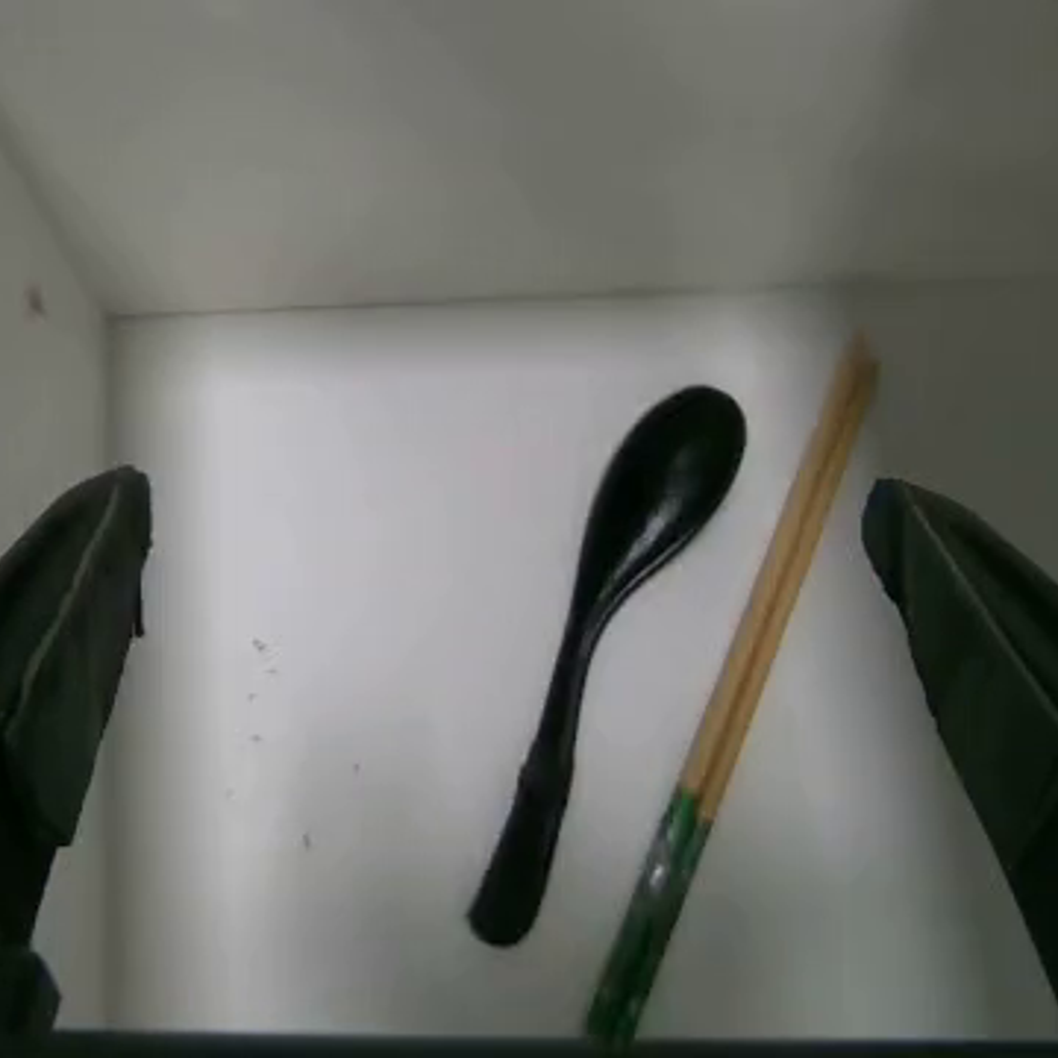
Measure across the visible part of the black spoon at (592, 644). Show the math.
Actual size ≈ 17.1 cm
Opposite edges: (470, 915), (709, 387)
Apparent size = √((709 − 470)² + (915 − 387)²) = 580 px
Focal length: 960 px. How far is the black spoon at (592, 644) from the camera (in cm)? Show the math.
Distance = focal length × actual size / apparent size = 960 × 17.1 / 580 = 28.3 cm
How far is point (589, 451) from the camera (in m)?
0.306
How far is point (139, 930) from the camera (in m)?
0.273
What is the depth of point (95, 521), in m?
0.109
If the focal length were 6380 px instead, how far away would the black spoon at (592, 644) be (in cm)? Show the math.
Distance = focal length × actual size / apparent size = 6380 × 17.1 / 580 = 188.1 cm
